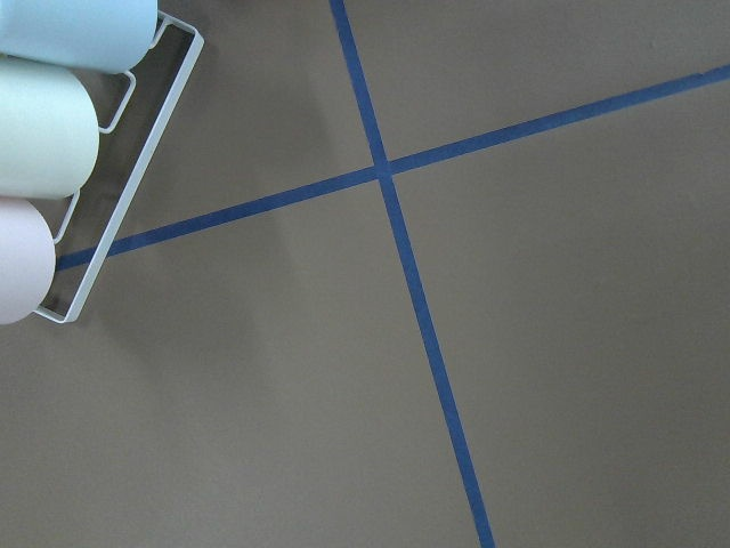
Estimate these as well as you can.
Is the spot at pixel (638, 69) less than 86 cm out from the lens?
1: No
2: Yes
2: Yes
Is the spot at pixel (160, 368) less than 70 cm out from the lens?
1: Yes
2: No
1: Yes
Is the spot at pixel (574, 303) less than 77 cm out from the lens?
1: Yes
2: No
1: Yes
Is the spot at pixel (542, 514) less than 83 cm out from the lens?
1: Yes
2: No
1: Yes
